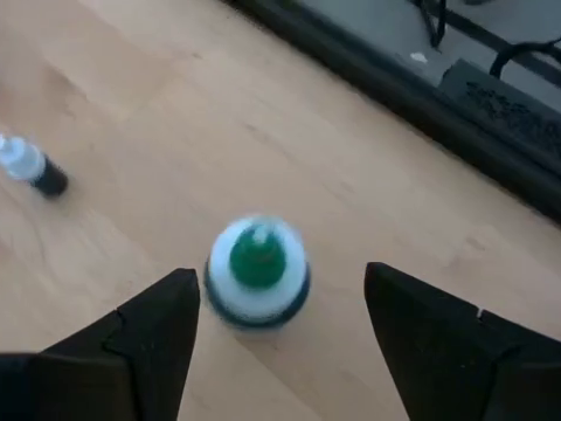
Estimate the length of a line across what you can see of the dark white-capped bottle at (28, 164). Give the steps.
Physical size ≈ 2.0 cm
Edge pixels: (15, 179), (41, 151)
Size in pixels = √((41 − 15)² + (179 − 151)²) = 38 px
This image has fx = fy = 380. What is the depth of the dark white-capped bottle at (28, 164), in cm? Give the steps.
Depth = focal length × physical size ÷ size in pixels = 380 × 2.0 ÷ 38 = 20.0 cm
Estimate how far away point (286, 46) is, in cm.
25.2
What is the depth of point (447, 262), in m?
0.198
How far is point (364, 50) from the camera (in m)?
0.232
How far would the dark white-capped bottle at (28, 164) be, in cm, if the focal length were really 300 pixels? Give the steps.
Depth = focal length × physical size ÷ size in pixels = 300 × 2.0 ÷ 38 = 15.8 cm
